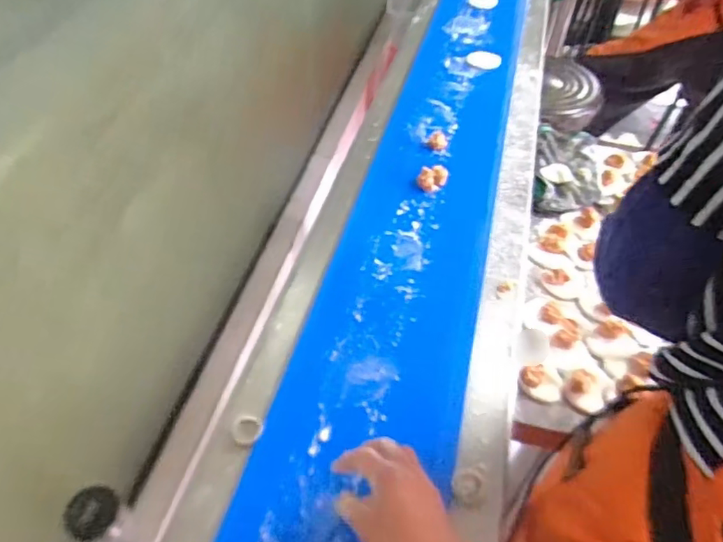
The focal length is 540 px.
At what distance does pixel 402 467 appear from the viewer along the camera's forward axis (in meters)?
0.406

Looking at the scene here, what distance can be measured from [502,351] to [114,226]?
489 millimetres

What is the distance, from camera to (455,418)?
1.752ft

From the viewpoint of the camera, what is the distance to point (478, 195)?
2.411ft

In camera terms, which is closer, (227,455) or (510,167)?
(227,455)

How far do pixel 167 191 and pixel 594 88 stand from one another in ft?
2.949

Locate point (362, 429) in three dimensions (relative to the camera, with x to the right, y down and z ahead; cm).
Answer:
(0.1, 15.5, 52.8)

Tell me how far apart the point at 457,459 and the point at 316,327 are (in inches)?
8.00

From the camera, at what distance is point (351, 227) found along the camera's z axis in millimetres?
706

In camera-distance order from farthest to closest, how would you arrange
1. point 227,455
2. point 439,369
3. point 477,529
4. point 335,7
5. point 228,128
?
point 335,7 → point 228,128 → point 439,369 → point 227,455 → point 477,529

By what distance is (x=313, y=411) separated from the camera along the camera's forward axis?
1.772ft

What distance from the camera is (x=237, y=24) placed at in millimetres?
841

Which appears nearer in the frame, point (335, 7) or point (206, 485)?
point (206, 485)

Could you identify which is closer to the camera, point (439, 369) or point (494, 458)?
point (494, 458)

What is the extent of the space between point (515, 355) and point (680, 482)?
0.231m

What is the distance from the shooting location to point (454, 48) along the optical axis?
98.8 cm

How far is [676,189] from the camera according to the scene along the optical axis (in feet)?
1.133

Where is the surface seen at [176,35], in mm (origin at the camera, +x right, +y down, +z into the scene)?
(-251, -320, 733)

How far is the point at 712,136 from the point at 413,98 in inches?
24.27

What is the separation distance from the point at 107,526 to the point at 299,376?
34.7cm

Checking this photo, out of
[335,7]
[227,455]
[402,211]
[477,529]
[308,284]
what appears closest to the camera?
[477,529]

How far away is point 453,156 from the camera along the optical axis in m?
0.784

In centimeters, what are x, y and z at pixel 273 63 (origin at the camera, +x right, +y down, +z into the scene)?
(-16.3, -38.4, 99.7)
